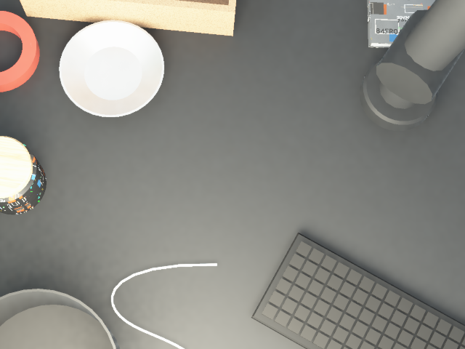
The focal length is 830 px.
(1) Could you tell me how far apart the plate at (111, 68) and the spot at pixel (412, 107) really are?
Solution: about 0.427m
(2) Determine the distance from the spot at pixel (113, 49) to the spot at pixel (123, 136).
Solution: about 0.131m
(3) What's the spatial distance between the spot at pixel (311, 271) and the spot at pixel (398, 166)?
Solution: about 0.199m
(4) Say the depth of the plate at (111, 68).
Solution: about 1.176m
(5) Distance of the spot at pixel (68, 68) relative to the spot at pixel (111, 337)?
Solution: about 0.400m
